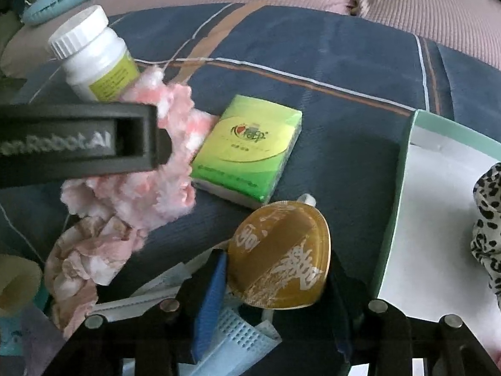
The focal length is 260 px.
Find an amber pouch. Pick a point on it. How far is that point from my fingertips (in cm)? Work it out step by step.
Where the fingertips would meet: pixel (272, 259), depth ≈ 12.9 cm
Amber pouch: pixel (281, 255), depth ≈ 10.1 cm
Forward = object depth - fingertip depth = 10.1 - 12.9 = -2.8 cm
Right of the fingertips ≈ 0.3 cm
Down from the fingertips ≈ -0.9 cm
Distance = √(forward² + right² + down²) = √((-2.8)² + 0.3² + (-0.9)²) = 3.0 cm
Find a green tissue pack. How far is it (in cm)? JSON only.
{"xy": [249, 151], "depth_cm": 14.1}
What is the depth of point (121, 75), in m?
0.170
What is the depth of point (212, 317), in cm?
8.4
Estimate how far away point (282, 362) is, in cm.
10.9
